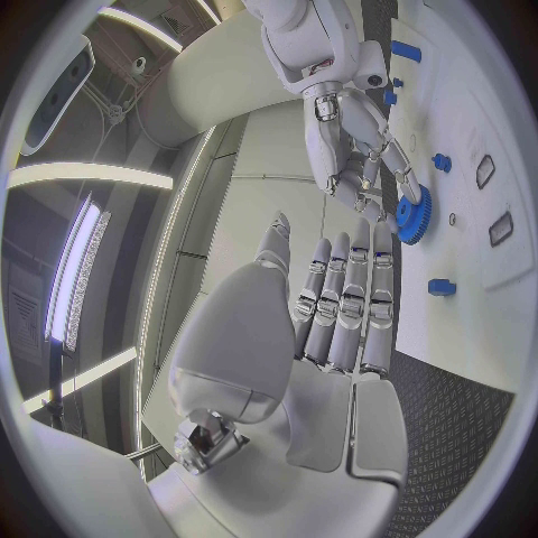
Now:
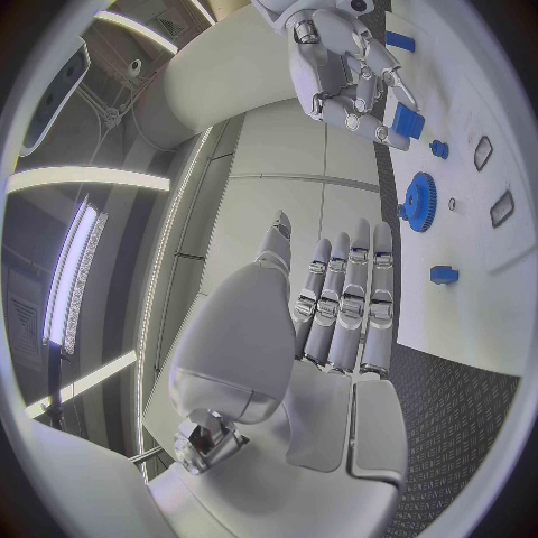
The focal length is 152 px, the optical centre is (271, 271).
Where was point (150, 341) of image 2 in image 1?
[150, 338]
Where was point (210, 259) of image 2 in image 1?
[211, 257]
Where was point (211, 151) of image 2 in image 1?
[214, 150]
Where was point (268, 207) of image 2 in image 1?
[270, 208]
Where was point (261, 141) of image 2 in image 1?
[264, 142]
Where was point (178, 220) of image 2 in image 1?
[180, 218]
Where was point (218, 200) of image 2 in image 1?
[220, 199]
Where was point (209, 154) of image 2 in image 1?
[212, 153]
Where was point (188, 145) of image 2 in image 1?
[192, 143]
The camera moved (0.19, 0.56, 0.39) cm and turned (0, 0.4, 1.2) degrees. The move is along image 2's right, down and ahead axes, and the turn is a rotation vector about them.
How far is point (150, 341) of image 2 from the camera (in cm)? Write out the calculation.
Same point in image 1: (150, 338)
Lens distortion: too large to triangulate
Depth ≈ 163.5 cm
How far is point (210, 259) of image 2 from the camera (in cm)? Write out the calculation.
Same point in image 1: (211, 257)
Lens distortion: small
Corrected for the turn = (211, 257) rotated by (0, -0.4, -1.2) degrees = (209, 258)
Disparity in x = 209 - 210 = -1 px, too small to triangulate
Depth ≈ 123.8 cm
